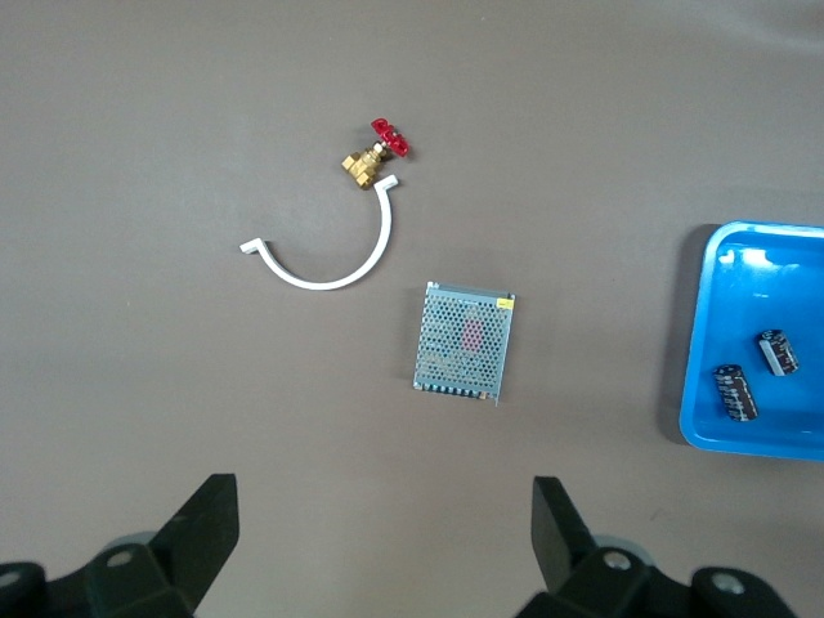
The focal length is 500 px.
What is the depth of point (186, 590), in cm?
12.0
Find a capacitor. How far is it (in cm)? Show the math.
Pixel: (739, 404)
Edge pixels: (725, 364), (745, 420)
Apparent span = sqrt((745 - 725)^2 + (420 - 364)^2) = 59 px
True span ≈ 6.6 cm
Depth = focal length * true span / apparent span = 500 * 6.6 / 59 = 55.9 cm
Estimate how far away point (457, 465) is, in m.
0.619
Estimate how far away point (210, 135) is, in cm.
59.0
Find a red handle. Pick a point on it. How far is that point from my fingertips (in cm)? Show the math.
Where the fingertips would meet: at (384, 503), depth ≈ 16.4 cm
Red handle: at (384, 129), depth ≈ 54.3 cm
Ahead = object depth - fingertip depth = 54.3 - 16.4 = 37.9 cm
Right of the fingertips ≈ -2.4 cm
Down from the fingertips ≈ -26.4 cm
Straight-line distance = sqrt(ahead^2 + right^2 + down^2) = sqrt(37.9^2 + (-2.4)^2 + (-26.4)^2) = 46.3 cm
